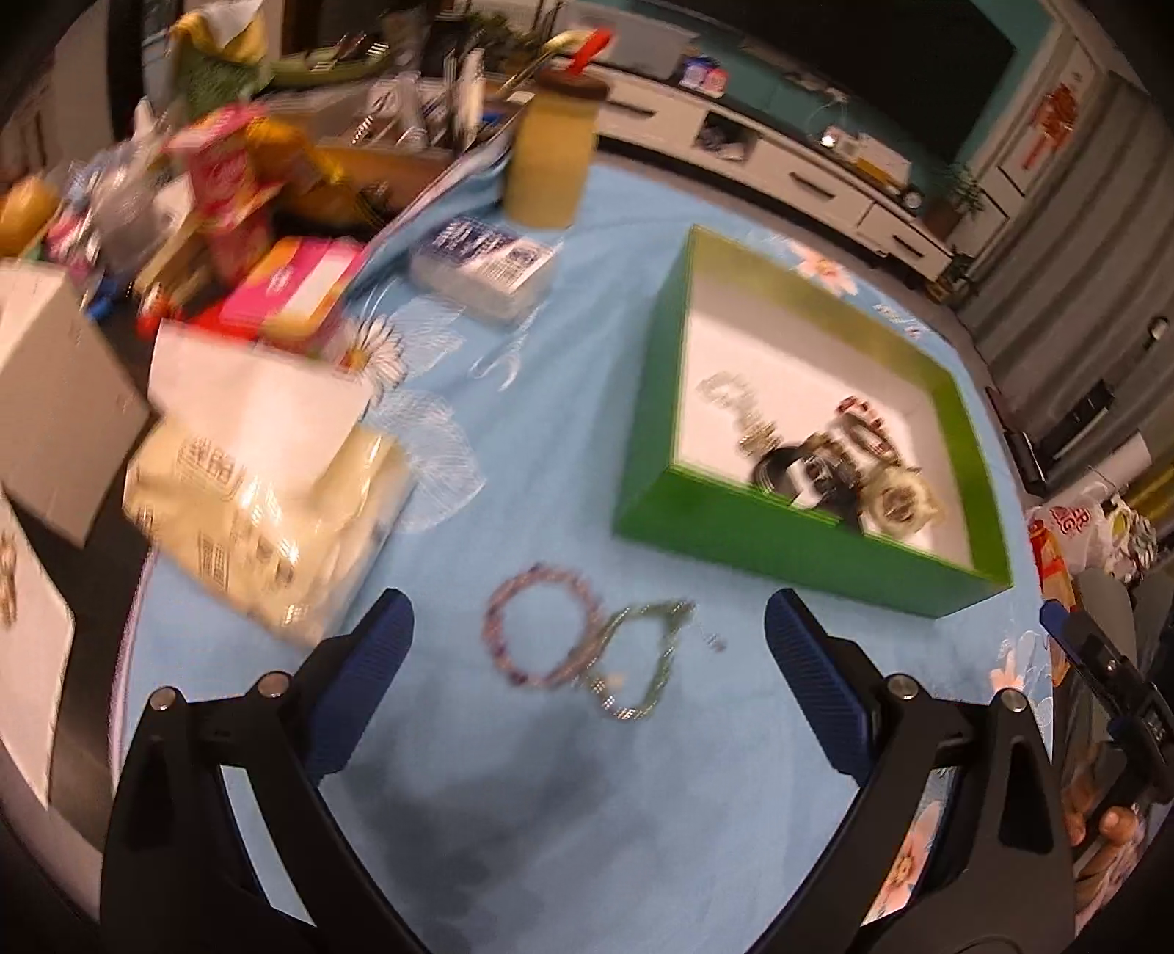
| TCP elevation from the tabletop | 7.5cm. |
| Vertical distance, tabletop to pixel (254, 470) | 6.0cm. |
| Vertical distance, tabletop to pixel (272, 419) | 6.3cm. |
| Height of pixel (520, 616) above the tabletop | 0.0cm. |
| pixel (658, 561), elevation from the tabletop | 0.0cm. |
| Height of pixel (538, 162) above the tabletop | 5.7cm. |
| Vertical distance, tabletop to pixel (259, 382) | 6.5cm. |
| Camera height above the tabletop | 20.1cm. |
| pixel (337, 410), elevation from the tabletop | 6.6cm. |
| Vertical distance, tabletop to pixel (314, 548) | 4.6cm. |
